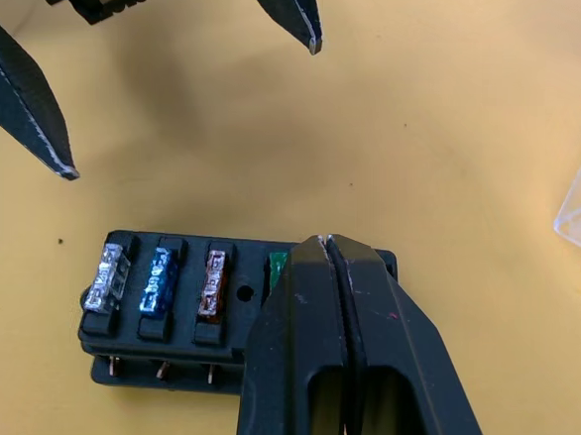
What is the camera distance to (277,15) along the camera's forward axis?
0.413 ft

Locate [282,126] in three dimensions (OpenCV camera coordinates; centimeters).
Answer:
(-0.4, -3.8, 16.5)

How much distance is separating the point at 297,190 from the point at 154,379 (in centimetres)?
8.3

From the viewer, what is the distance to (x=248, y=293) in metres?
0.121

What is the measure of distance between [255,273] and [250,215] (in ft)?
0.116

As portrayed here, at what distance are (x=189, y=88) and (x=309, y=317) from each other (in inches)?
5.49

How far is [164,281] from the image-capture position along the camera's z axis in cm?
11.4

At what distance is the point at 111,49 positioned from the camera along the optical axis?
180mm

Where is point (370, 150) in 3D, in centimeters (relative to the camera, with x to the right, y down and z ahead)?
(3.3, -2.8, 16.2)

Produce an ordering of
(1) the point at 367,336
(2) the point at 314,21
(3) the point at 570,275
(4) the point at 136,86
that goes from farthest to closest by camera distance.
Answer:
(4) the point at 136,86, (3) the point at 570,275, (2) the point at 314,21, (1) the point at 367,336

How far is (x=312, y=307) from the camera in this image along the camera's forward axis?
0.214ft

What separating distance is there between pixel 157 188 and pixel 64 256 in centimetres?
4.1

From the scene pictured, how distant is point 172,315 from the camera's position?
11.5cm

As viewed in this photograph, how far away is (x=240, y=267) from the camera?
12.2 centimetres

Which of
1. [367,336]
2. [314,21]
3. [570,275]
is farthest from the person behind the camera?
[570,275]

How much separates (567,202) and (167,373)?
158 millimetres

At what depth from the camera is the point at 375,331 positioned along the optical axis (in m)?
0.062

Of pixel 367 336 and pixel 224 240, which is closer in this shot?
pixel 367 336

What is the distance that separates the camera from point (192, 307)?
116 mm

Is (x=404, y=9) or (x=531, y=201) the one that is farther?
(x=404, y=9)

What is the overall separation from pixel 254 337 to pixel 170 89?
0.140 metres

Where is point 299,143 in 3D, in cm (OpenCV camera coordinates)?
(0.4, -3.1, 16.3)

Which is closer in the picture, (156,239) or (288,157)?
(156,239)
